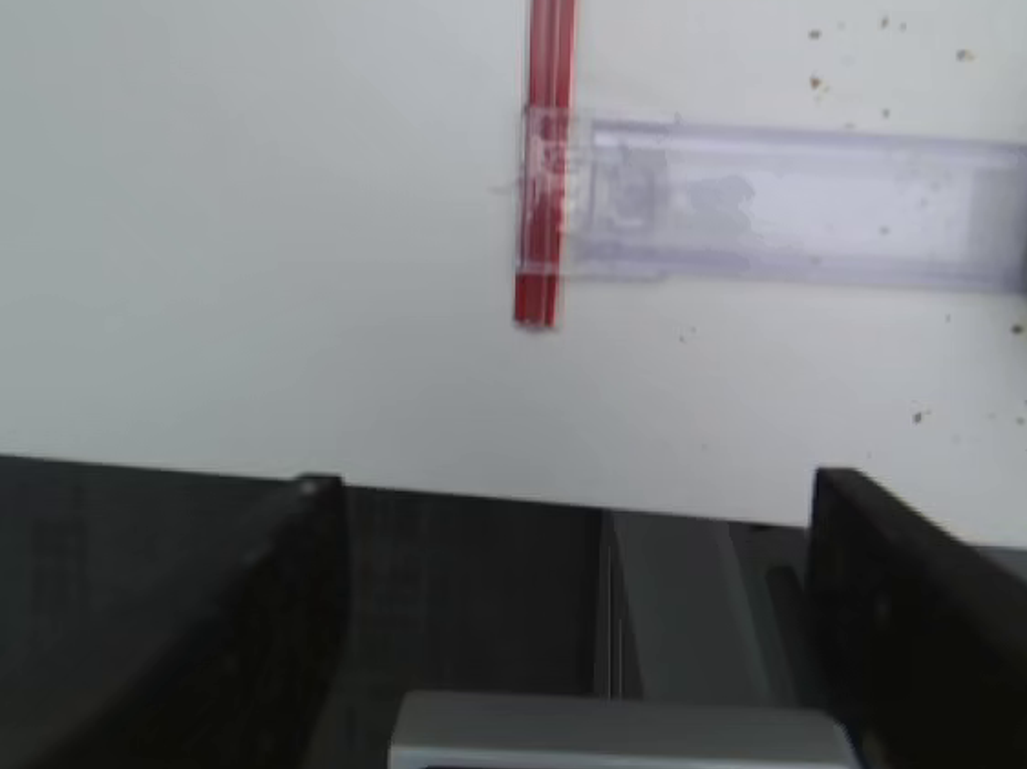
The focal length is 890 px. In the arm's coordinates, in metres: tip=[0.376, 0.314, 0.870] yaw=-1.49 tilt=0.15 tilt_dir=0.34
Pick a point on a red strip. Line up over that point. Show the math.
Red strip: at (547, 242)
Going straight down, the gripper lands at: (588, 342)
Gap right in the image ≈ -0.010 m
Gap up in the image ≈ 0.026 m
Image right, in the arm's axes = (cos(yaw), sin(yaw)) = (cos(-1.49), sin(-1.49)) = (0.081, -0.997)
Image up, in the arm's axes = (-sin(yaw), cos(yaw)) = (0.997, 0.081)
Move = gap right × image right + gap up × image up = -0.010 × (0.081, -0.997) + 0.026 × (0.997, 0.081) = (0.025, 0.012) m
Target = tip + move = (0.376, 0.314) + (0.025, 0.012) = (0.401, 0.326) m
Length of the move = √(0.025² + 0.012²) = 0.028 m
Lined up before moving (within 0.02 m)? 0.028 ≥ 0.02, so no
